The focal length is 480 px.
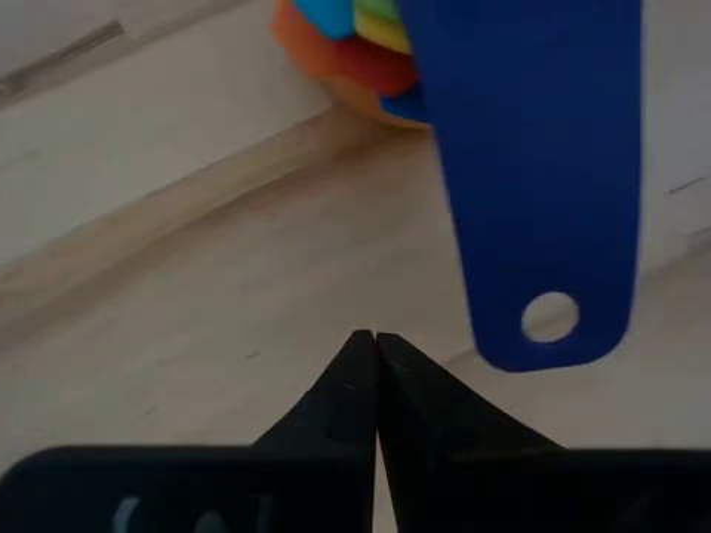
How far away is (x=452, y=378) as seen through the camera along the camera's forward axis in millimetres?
80

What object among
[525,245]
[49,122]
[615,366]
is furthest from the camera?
[615,366]

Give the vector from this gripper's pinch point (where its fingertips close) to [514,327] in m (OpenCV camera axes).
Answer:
(0.025, -0.009, -0.018)

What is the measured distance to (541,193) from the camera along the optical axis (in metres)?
0.08

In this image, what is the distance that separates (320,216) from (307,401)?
0.10 metres

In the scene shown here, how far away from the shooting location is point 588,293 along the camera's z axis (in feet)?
0.29

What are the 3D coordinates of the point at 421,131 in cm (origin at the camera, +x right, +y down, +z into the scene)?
(2.2, -4.5, 16.0)

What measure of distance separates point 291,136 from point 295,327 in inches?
2.50

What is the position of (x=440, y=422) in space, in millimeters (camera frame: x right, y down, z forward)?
(11, 21, 65)

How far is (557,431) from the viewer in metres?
0.17

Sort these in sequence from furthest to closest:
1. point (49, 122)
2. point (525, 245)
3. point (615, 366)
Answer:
point (615, 366), point (49, 122), point (525, 245)

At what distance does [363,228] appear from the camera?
0.16 m

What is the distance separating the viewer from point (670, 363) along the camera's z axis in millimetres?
174

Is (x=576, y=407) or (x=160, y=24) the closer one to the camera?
(x=160, y=24)

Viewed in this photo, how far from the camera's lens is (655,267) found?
0.17 metres

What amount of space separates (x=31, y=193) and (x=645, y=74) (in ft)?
0.68

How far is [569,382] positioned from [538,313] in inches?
1.10

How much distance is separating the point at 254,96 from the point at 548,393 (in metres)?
0.14

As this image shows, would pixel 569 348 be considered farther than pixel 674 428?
No

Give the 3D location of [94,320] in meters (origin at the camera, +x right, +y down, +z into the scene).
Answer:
(-0.088, 0.018, 0.156)

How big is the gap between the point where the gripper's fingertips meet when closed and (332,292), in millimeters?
55

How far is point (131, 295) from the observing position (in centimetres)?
15.7

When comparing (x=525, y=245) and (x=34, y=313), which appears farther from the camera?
(x=34, y=313)

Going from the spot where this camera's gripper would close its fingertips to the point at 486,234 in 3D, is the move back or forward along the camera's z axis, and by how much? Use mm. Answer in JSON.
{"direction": "back", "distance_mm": 27}

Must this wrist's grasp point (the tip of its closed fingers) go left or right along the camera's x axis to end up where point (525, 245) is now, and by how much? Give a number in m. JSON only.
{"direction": "right", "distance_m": 0.023}

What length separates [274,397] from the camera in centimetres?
16.4

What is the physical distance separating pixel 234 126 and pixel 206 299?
0.190ft
